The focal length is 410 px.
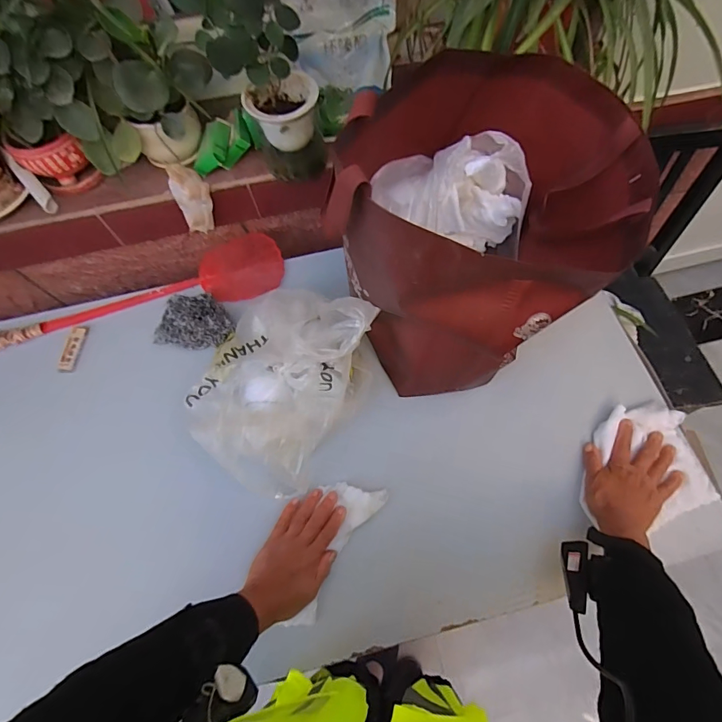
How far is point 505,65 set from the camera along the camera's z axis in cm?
40.8

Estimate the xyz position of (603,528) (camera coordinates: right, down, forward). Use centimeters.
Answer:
(29.6, 20.3, 48.0)

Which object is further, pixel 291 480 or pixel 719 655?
pixel 719 655

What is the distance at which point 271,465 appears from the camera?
53.8cm

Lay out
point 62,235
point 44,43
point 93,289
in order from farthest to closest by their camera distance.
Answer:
point 93,289 > point 62,235 > point 44,43

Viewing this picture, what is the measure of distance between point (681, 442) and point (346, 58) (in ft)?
2.533

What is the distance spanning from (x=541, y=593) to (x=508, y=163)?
0.532m

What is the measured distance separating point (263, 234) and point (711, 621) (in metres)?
1.608

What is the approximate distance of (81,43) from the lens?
51.6 cm

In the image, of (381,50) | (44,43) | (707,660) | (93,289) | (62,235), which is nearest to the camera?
(707,660)

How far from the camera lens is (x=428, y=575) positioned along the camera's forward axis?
0.525 metres

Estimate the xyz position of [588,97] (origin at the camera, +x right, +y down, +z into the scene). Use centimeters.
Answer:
(24.5, -28.3, 41.0)

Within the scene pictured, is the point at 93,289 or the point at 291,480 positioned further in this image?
the point at 93,289

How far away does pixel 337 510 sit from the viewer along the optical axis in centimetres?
54.9

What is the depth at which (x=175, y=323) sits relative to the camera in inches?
26.20

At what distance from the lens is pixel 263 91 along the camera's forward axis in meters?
0.569

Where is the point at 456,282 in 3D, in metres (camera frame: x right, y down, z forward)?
(0.087, -0.070, 0.355)

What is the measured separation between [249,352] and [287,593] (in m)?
0.307

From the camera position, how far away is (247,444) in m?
0.522

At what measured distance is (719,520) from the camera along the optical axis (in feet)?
1.673

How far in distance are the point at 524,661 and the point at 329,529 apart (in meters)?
0.880

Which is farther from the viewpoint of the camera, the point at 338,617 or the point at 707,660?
the point at 338,617

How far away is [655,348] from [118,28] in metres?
1.150
